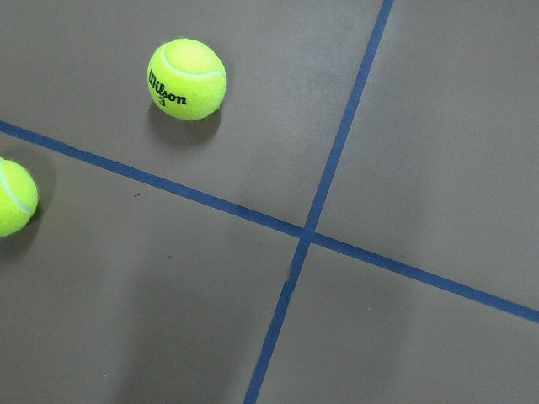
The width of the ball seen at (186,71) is 6.4 centimeters.
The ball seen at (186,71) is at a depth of 31.2 centimeters.
